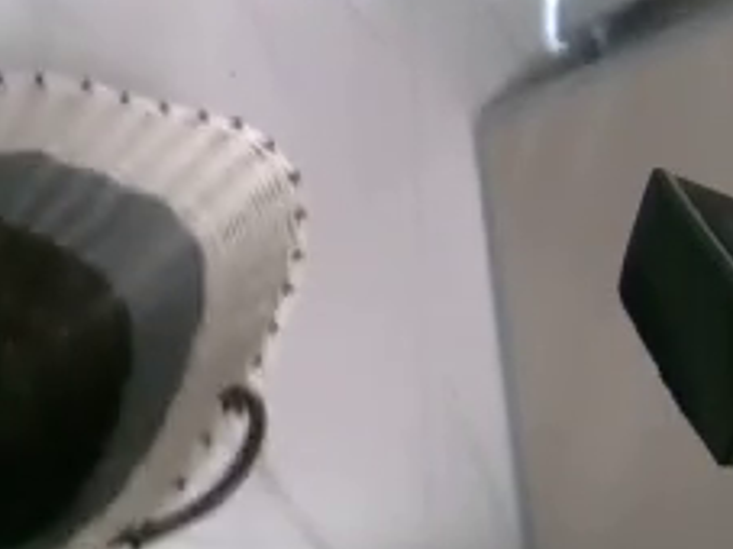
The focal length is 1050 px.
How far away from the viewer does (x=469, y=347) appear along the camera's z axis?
1474 mm

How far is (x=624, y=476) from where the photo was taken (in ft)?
4.379

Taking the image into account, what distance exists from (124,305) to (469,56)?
2.488 ft

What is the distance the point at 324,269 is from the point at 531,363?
0.307 meters

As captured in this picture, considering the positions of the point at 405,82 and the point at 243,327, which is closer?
the point at 243,327

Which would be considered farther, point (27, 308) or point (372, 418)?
point (372, 418)

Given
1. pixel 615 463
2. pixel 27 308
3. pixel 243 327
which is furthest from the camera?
pixel 615 463

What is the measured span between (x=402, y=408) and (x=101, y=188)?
0.596 metres

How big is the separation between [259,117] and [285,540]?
53.7 centimetres

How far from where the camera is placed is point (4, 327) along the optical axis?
43.26 inches

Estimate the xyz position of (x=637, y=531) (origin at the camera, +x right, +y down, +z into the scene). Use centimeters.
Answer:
(30.6, 29.9, 131.9)

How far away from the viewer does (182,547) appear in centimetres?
118.4

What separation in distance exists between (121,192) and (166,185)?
0.153ft

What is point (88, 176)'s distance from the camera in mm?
903

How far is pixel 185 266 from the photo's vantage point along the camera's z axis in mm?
965

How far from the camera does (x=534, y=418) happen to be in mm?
1451

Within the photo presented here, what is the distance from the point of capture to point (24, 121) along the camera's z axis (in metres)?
0.798

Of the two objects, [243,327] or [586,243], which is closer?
[243,327]

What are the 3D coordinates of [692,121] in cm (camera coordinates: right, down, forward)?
(36.7, -18.0, 130.0)

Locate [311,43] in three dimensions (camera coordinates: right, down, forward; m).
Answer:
(-0.080, -0.318, 1.446)

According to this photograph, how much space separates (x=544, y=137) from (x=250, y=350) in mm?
790

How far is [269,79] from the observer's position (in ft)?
4.579

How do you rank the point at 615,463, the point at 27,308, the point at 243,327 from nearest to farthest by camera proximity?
1. the point at 243,327
2. the point at 27,308
3. the point at 615,463
